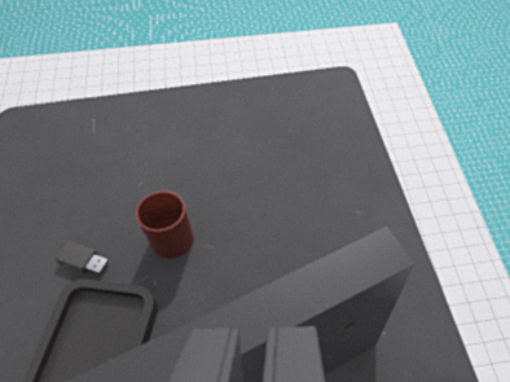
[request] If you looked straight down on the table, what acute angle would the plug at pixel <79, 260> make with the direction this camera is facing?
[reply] approximately 62 degrees
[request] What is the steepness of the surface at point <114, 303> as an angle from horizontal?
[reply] approximately 0 degrees
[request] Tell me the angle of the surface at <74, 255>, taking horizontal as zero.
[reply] approximately 0 degrees
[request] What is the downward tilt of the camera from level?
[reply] approximately 53 degrees
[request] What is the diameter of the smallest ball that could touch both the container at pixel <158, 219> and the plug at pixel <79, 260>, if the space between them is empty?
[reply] approximately 3.3 centimeters
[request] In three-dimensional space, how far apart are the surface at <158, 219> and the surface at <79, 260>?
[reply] approximately 6.6 centimeters
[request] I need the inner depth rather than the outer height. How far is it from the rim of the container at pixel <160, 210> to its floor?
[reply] approximately 3.5 centimeters
